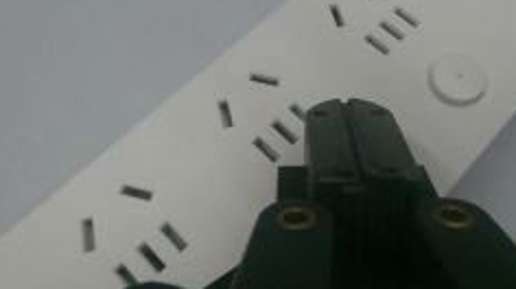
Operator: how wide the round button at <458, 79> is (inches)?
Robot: ~0.6 inches.
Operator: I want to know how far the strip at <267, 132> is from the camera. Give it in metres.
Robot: ~0.118 metres.
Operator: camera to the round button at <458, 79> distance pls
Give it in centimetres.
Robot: ~12.3 centimetres.
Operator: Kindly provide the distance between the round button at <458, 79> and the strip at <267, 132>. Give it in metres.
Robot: ~0.051 metres.
